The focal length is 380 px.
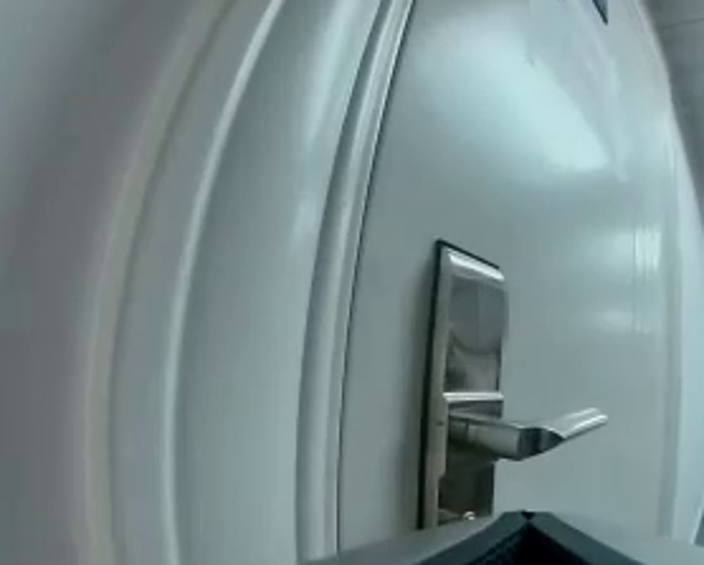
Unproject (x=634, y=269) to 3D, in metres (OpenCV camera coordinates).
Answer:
(0.451, -0.033, 0.512)

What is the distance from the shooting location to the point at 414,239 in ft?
0.777

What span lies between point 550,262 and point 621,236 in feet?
0.861

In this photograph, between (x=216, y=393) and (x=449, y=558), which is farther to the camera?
(x=216, y=393)

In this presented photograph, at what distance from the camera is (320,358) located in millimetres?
187

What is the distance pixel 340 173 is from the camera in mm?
202

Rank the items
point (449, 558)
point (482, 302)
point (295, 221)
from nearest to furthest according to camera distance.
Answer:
point (449, 558), point (295, 221), point (482, 302)

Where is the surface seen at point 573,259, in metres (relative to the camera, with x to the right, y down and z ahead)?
(0.235, -0.031, 0.370)

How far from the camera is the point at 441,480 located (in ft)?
0.699

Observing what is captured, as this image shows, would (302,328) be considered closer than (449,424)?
Yes

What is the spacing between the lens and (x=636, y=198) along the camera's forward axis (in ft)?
1.821

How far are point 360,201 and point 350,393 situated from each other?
0.101 meters

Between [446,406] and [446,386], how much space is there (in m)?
0.013

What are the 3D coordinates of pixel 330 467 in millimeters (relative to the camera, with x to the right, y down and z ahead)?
(-15, 89, 185)

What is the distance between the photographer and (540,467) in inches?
11.75

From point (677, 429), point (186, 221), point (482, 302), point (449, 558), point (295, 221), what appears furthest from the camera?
point (677, 429)

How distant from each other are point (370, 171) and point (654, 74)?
110.1 cm

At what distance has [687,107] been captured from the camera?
1356 millimetres

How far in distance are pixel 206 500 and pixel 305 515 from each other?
55 mm

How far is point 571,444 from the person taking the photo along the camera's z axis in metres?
0.338

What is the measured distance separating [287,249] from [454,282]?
11.3 cm

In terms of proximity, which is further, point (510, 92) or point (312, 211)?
point (510, 92)

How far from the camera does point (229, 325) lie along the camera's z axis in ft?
0.495
